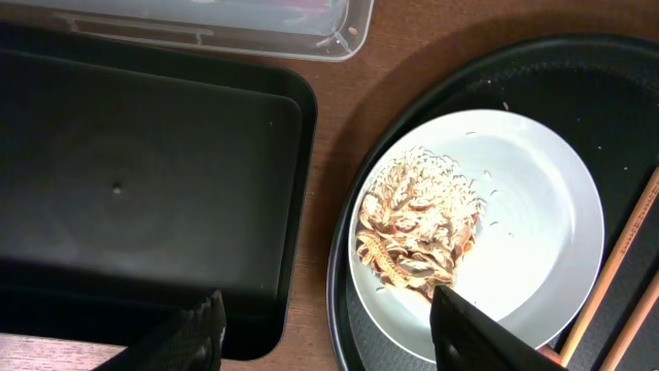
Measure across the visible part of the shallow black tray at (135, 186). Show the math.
True span ≈ 20.1 cm
Opposite edges: (114, 344), (163, 50)
Span in pixels = sqrt((163 - 114)^2 + (344 - 50)^2) = 298 px
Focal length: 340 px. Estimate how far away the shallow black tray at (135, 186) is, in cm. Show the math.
Depth = focal length * true span / span in pixels = 340 * 20.1 / 298 = 22.9 cm
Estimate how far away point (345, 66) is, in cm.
24.4
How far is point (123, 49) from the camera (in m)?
0.226
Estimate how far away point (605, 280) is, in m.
0.263
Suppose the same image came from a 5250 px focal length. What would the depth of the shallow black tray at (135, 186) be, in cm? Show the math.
Depth = focal length * true span / span in pixels = 5250 * 20.1 / 298 = 354.1 cm
